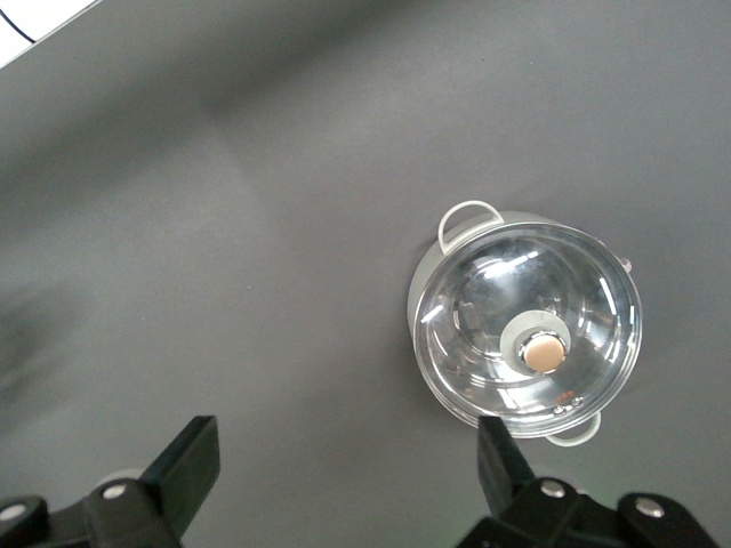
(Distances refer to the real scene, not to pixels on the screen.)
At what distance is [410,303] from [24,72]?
0.584 metres

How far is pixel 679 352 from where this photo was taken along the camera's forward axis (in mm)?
598

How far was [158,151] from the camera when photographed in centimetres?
58.2

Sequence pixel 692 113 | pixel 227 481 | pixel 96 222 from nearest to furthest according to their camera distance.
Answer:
pixel 692 113, pixel 96 222, pixel 227 481

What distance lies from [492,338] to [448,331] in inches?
2.95

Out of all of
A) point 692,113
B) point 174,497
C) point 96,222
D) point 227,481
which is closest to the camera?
point 174,497

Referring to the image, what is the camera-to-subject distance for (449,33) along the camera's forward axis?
53.8 centimetres

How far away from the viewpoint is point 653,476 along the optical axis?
635 mm

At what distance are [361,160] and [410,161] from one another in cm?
6.3

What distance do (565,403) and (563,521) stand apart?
417mm

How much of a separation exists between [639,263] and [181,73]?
64.5cm

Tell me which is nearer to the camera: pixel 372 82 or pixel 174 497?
pixel 174 497

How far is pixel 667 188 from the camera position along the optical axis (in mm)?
558

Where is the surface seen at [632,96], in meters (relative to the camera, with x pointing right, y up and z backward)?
(0.325, 0.221, -0.540)

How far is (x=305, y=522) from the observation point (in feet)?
2.227

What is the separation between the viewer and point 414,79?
550 mm

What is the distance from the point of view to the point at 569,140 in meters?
0.554

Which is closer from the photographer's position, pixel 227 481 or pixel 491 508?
pixel 491 508

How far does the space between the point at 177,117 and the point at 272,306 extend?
27.9cm

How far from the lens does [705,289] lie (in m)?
0.580

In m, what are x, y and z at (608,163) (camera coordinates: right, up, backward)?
(0.304, 0.142, -0.556)

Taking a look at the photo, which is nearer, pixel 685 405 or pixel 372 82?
pixel 372 82

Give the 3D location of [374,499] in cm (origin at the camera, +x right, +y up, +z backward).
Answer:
(0.8, -33.9, -66.5)
